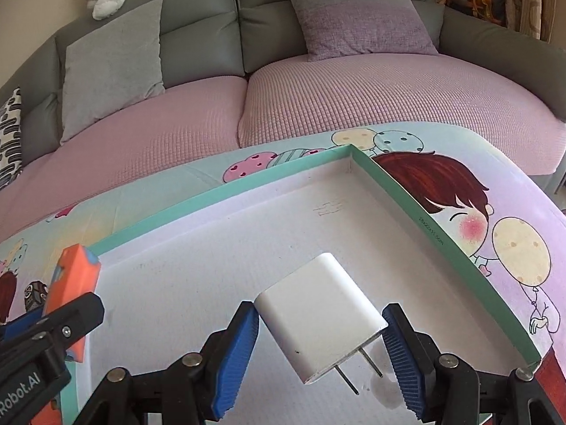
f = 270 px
Width across the white plug-in charger at pixel 315,312, please. Use centimeters. Just the number.
4.0
How far does the white plug-in charger at pixel 315,312 lie from the point of view of this shot? Use centimeters. Just the number.
10.5
Distance of the cartoon bedspread at pixel 502,244 from the lens? Use centimeters. Just the number.
17.9
Tell me how far it is between the cartoon bedspread at pixel 502,244 and the white plug-in charger at pixel 315,312. Use centimeters. Just the number.
16.7
